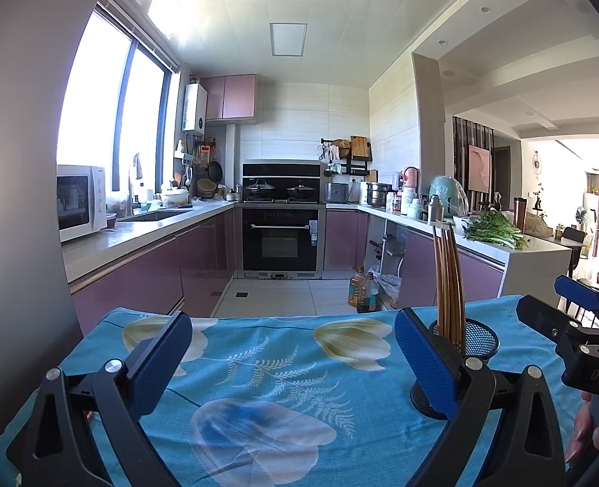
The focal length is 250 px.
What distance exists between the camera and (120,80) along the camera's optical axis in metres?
1.15

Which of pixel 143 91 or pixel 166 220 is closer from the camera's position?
pixel 166 220

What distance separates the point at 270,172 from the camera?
9.003ft

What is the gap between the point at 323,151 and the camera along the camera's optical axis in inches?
111.76

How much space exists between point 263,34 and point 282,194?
1643 mm

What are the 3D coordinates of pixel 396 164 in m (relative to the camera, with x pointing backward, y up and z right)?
(-2.196, 0.744, 0.931)

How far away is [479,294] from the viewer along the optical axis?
770 millimetres

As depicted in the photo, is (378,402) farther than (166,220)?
No

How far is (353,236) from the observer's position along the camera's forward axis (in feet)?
8.35

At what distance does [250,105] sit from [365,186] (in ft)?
5.03

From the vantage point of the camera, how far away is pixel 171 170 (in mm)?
2070

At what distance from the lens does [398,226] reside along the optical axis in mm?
1682

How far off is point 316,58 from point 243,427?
2745mm

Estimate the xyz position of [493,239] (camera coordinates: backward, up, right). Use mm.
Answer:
(-754, 13, 740)

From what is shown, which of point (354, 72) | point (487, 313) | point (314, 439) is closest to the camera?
point (314, 439)

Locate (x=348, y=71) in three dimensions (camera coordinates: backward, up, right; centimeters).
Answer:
(-227.3, 188.8, 55.0)

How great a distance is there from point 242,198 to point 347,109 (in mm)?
1701

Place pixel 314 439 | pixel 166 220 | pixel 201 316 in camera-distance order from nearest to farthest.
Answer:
pixel 314 439 → pixel 166 220 → pixel 201 316

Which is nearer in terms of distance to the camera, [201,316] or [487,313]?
[487,313]

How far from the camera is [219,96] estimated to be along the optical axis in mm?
2395

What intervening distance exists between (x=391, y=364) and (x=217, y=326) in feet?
0.91

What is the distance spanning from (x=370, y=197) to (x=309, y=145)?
3.547ft

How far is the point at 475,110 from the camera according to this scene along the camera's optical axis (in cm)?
260.3
